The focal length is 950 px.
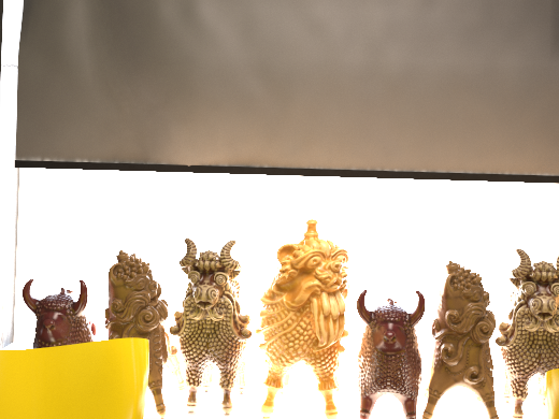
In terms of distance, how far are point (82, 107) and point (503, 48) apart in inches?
65.3

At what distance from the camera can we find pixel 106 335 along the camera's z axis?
4.06 meters

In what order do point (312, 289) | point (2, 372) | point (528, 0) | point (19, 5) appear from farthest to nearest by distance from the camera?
point (19, 5) → point (528, 0) → point (312, 289) → point (2, 372)

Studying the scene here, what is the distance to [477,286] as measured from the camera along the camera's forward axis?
10.0 ft

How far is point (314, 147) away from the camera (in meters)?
3.69

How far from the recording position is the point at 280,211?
3.99 meters

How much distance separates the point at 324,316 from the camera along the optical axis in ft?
9.87

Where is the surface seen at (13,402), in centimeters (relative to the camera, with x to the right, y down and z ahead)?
(-67, 48, 246)

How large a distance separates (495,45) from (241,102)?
1.01 meters

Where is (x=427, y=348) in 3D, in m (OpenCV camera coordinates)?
(0.61, 0.57, 4.01)

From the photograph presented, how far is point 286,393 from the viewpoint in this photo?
347cm

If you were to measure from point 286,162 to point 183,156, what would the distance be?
15.9 inches

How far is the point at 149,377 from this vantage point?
3.13 metres

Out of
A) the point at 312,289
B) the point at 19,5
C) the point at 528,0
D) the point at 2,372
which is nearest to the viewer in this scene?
the point at 2,372

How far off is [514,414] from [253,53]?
162 centimetres

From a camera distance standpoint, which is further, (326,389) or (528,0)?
(528,0)

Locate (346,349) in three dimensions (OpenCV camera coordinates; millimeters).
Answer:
(280, 578, 4019)

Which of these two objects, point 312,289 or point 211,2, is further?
point 211,2

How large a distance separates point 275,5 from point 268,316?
1.27m

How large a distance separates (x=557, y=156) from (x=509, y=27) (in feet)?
1.75

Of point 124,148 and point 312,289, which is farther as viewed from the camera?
point 124,148

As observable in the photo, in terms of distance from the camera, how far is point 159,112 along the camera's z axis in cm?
369

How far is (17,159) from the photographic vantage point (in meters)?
3.75
